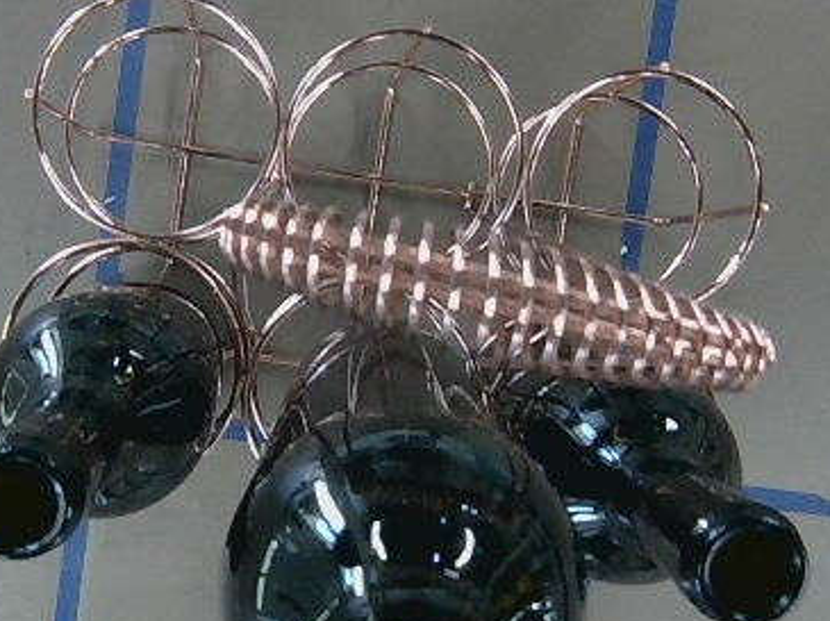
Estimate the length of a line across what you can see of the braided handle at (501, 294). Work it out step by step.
Actual size ≈ 9.2 cm
Endpoints: (226, 212), (761, 373)
Size in pixels = √((761 − 226)² + (373 − 212)²) = 559 px
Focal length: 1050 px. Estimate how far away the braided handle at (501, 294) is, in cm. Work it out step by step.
Distance = focal length × actual size / size in pixels = 1050 × 9.2 / 559 = 17.3 cm
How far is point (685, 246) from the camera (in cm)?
48.2
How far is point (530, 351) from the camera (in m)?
0.171
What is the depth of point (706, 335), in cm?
17.1
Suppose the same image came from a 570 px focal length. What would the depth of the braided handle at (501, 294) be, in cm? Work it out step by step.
Distance = focal length × actual size / size in pixels = 570 × 9.2 / 559 = 9.4 cm
